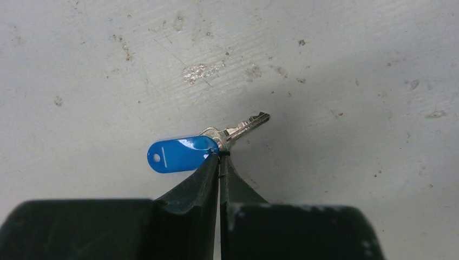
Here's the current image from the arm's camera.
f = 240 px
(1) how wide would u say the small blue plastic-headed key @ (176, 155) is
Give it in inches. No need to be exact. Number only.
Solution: 1
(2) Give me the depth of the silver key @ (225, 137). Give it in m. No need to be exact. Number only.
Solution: 0.15
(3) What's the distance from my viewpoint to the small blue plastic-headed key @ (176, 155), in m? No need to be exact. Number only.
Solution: 0.16
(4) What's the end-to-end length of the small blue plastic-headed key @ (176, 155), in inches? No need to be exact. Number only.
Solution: 2
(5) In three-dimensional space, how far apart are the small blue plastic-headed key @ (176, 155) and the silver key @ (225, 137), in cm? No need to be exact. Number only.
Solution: 3
